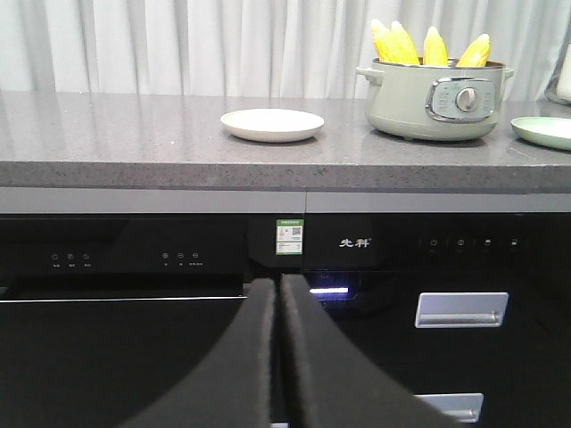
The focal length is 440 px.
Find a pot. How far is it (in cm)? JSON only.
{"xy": [451, 102], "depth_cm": 74.4}
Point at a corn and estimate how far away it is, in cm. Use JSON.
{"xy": [476, 53], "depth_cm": 84.8}
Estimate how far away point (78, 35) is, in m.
1.192
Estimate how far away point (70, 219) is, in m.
0.693
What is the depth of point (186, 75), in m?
1.249
